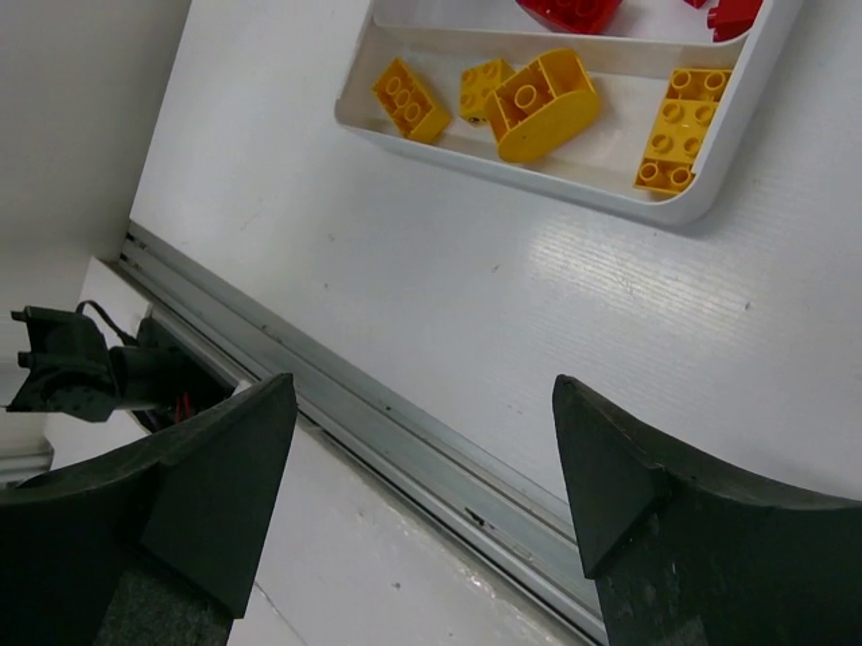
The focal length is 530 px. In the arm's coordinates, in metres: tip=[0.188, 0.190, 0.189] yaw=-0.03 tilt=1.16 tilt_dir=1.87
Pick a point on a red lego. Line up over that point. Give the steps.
Red lego: at (732, 23)
Going straight down, the gripper lands at: (628, 400)
Offset right in the image: about 0.071 m
Offset up in the image: about 0.170 m
Image right, in the arm's axes = (cos(yaw), sin(yaw)) = (cos(-0.03), sin(-0.03)) = (1.000, -0.030)
Image up, in the arm's axes = (-sin(yaw), cos(yaw)) = (0.030, 1.000)
Move = offset right * image right + offset up * image up = 0.071 * (1.000, -0.030) + 0.170 * (0.030, 1.000) = (0.076, 0.168) m
Goal = tip + move = (0.188, 0.190) + (0.076, 0.168) = (0.264, 0.358) m
Length of the move = sqrt(0.076^2 + 0.168^2) = 0.184 m
Lined up before the move (within 0.02 m)? 0.184 >= 0.02, so no
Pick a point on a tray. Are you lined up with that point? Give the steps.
Tray: at (445, 37)
Going straight down, the gripper lands at: (628, 400)
Offset right in the image: about -0.095 m
Offset up in the image: about 0.243 m
Image right, in the arm's axes = (cos(yaw), sin(yaw)) = (cos(-0.03), sin(-0.03)) = (1.000, -0.030)
Image up, in the arm's axes = (-sin(yaw), cos(yaw)) = (0.030, 1.000)
Move = offset right * image right + offset up * image up = -0.095 * (1.000, -0.030) + 0.243 * (0.030, 1.000) = (-0.088, 0.246) m
Goal = tip + move = (0.188, 0.190) + (-0.088, 0.246) = (0.100, 0.436) m
Length of the move = sqrt((-0.088)^2 + 0.246^2) = 0.261 m
Lined up (within 0.02 m)? 0.261 >= 0.02, so no
